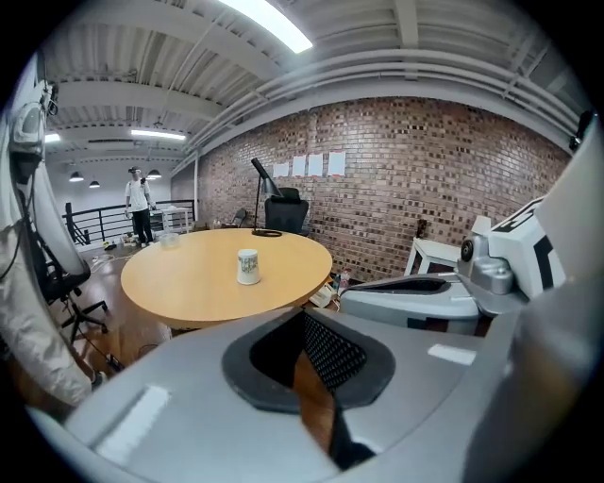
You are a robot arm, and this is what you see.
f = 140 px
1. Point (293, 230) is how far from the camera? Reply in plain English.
I'd estimate 160 cm.
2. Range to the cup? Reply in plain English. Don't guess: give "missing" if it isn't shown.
Approximately 39 cm.
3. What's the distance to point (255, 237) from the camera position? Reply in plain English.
Approximately 92 cm.
